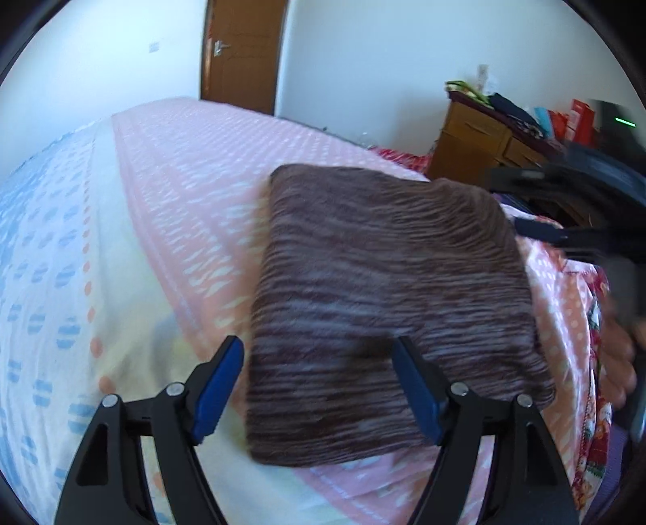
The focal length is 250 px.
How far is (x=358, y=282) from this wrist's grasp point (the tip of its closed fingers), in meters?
0.039

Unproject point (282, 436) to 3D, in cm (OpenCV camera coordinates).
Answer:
(-1.5, 7.1, 9.2)

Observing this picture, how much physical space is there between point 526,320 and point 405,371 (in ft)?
0.319

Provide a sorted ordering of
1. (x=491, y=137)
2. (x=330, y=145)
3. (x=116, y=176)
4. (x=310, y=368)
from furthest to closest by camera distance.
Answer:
1. (x=491, y=137)
2. (x=330, y=145)
3. (x=116, y=176)
4. (x=310, y=368)

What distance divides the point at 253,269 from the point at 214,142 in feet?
1.021

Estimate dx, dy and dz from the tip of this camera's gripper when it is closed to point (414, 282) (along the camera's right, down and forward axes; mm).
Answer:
(58, -31, 8)

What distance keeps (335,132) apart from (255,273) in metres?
2.296

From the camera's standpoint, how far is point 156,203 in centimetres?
22.8

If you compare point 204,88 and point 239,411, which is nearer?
point 239,411

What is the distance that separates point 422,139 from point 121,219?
1907mm

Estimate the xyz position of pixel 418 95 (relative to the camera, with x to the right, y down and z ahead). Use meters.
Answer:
(0.742, -1.304, 1.320)

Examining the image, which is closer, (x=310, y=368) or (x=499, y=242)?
(x=310, y=368)

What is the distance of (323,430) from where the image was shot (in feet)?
0.310

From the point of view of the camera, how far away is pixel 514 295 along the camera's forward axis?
0.122 metres

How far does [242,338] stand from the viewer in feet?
0.473

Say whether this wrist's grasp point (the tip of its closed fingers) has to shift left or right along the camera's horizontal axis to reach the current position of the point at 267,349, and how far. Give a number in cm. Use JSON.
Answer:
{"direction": "left", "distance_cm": 2.2}

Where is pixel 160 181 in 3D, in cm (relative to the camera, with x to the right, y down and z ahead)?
(-20.6, -12.5, 26.1)

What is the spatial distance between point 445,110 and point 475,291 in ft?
5.929

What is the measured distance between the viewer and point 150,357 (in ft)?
0.394

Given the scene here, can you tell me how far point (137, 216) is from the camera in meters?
0.212

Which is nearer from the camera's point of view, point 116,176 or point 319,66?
point 116,176

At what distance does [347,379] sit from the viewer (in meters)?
0.108

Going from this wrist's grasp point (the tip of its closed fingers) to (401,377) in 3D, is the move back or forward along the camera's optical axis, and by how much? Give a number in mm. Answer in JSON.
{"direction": "back", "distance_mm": 38}

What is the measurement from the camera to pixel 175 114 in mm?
530

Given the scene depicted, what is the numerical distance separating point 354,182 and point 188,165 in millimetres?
243

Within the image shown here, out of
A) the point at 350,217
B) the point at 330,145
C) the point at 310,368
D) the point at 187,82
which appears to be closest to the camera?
the point at 310,368

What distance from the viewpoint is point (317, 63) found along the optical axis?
65.82 inches
